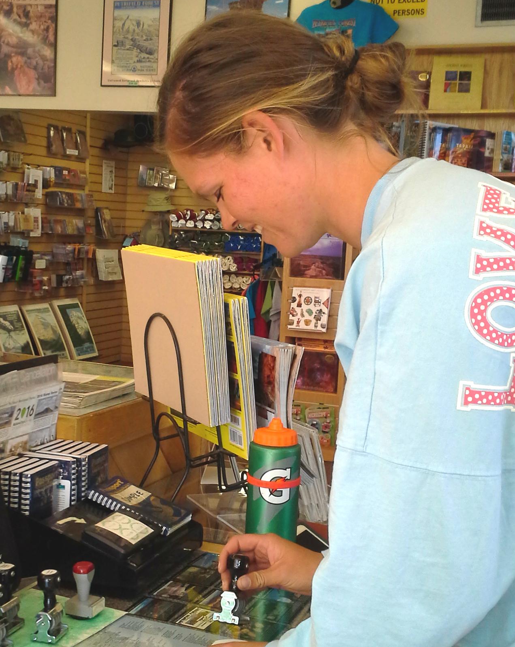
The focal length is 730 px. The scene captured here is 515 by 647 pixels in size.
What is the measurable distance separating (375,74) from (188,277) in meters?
0.54

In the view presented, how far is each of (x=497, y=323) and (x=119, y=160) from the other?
27.6ft

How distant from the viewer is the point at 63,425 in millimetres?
1677

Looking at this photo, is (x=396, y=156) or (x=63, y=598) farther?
(x=63, y=598)

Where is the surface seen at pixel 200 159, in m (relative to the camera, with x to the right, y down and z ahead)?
(-0.08, -0.24, 1.08)

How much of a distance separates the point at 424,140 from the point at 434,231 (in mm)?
4373

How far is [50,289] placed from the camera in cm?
727

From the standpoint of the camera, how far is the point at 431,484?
2.25 feet

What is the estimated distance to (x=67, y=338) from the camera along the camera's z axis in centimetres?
722

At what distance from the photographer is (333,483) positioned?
0.73 m

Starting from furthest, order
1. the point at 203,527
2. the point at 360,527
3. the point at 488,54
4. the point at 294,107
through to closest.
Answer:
the point at 488,54 → the point at 203,527 → the point at 294,107 → the point at 360,527

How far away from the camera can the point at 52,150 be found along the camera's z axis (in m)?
7.14

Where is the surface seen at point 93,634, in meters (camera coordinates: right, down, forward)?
(-0.25, 0.48, 1.11)

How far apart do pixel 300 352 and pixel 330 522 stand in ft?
2.63

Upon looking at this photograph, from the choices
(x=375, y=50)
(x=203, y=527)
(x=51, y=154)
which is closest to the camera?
(x=375, y=50)

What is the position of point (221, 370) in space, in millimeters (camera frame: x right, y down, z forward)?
(-74, 98, 1505)

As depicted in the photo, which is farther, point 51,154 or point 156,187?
point 156,187

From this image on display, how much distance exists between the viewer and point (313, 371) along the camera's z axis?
5.54 meters

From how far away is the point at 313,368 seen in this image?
5546 mm

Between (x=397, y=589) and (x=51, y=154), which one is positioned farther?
(x=51, y=154)

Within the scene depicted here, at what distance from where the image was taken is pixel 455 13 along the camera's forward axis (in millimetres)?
4560

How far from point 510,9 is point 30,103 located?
335 cm

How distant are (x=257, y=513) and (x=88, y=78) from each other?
4.63 meters
